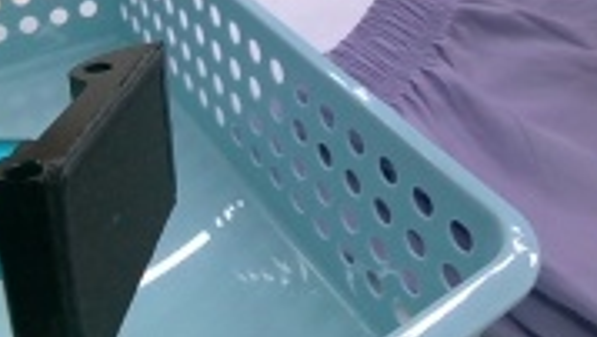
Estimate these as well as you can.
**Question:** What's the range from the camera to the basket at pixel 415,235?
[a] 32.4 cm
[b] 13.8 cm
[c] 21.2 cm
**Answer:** [c] 21.2 cm

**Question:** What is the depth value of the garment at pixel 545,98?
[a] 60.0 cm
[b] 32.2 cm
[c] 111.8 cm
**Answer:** [b] 32.2 cm

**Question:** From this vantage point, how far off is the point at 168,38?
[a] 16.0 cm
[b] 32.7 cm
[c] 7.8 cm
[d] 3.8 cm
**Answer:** [b] 32.7 cm

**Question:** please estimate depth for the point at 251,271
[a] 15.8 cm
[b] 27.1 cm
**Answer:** [b] 27.1 cm

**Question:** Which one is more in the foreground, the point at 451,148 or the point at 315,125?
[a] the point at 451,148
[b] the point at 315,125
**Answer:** [b] the point at 315,125

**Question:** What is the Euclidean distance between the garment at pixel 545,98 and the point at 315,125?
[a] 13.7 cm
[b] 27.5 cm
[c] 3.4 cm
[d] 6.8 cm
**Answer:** [a] 13.7 cm

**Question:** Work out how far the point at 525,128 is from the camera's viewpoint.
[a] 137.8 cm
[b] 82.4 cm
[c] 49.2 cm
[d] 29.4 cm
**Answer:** [d] 29.4 cm

